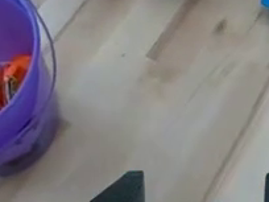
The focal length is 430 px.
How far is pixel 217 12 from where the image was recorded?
1.438 feet

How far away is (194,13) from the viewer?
441 millimetres

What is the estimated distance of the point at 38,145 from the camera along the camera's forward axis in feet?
1.23

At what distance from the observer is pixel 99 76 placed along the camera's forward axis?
423 mm

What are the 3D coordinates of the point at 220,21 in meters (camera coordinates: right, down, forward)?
(0.089, -0.080, 0.433)

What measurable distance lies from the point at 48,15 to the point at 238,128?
0.23 metres

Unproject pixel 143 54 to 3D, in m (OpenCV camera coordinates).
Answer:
(0.010, -0.045, 0.427)

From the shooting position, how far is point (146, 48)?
0.43 metres

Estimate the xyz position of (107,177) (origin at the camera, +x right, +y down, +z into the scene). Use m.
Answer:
(-0.023, 0.068, 0.378)

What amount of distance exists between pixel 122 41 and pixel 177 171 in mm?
146

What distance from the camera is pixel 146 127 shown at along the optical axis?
0.39 m

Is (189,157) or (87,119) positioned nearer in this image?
(189,157)

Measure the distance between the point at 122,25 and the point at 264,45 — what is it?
0.477 feet

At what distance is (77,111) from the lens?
41.0 centimetres

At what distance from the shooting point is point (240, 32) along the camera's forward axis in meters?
0.42

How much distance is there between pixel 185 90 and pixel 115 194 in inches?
12.61

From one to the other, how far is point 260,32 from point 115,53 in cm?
14.7

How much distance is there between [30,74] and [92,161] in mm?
119

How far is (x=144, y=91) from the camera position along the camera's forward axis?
16.11 inches
